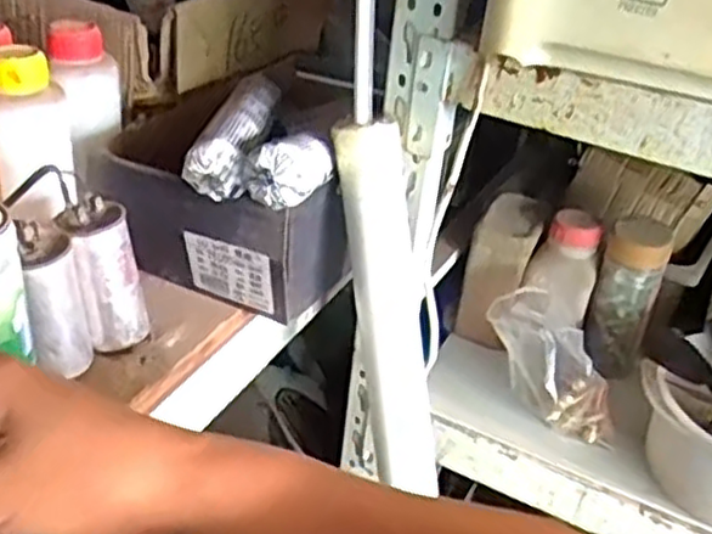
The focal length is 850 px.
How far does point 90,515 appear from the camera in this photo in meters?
0.30

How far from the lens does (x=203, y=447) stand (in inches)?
12.48

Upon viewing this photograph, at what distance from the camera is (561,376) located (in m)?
0.79

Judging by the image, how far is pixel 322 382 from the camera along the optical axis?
1518mm

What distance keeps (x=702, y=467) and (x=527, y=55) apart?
378 mm

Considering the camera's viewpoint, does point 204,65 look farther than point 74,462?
Yes

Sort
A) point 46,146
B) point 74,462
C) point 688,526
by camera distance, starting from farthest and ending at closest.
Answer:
point 688,526 → point 46,146 → point 74,462

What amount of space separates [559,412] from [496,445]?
6.6 cm

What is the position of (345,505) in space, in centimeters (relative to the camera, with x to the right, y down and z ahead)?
(-0.4, 9.3, 32.9)

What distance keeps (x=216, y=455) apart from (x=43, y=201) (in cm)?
41.0

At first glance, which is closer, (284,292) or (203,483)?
(203,483)

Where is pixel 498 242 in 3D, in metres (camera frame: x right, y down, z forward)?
(0.142, -0.024, 0.843)

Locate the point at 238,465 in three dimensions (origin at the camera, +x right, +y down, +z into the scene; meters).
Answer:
(-0.044, 0.074, 0.317)

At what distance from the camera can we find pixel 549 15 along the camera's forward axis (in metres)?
0.55

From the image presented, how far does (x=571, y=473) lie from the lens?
76.8 cm

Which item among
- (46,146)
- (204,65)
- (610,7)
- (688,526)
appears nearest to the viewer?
(610,7)

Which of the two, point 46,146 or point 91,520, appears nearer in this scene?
point 91,520

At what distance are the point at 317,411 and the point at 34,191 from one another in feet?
2.44

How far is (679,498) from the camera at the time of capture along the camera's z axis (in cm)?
74.8

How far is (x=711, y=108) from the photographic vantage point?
0.56m

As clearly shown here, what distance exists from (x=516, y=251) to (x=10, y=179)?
1.527 feet

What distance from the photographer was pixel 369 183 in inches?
26.02

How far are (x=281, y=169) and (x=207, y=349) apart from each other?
16.1cm
